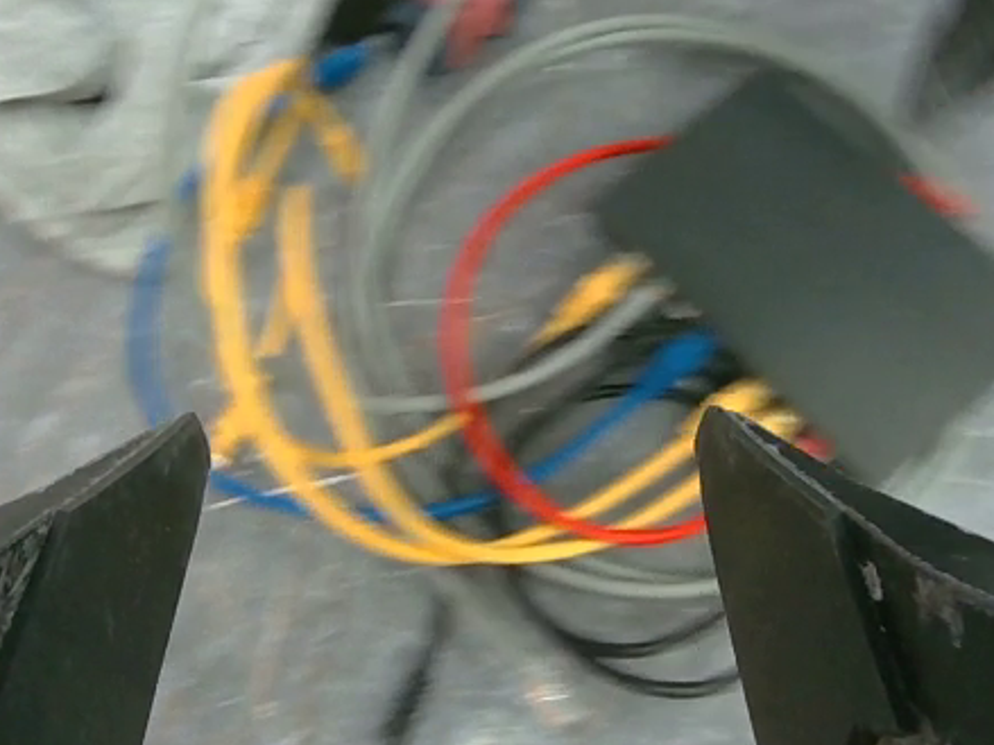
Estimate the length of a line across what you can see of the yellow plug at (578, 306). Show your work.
Real size ≈ 5.7 cm
Edge pixels: (532, 343), (638, 259)
Size in the image = √((638 − 532)² + (343 − 259)²) = 135 px
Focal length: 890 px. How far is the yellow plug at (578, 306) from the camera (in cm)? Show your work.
Distance = focal length × real size / size in the image = 890 × 5.7 / 135 = 37.6 cm
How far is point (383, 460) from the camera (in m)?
0.366
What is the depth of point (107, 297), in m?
0.425
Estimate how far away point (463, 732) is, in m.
0.341
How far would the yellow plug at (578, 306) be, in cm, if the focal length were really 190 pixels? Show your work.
Distance = focal length × real size / size in the image = 190 × 5.7 / 135 = 8.0 cm
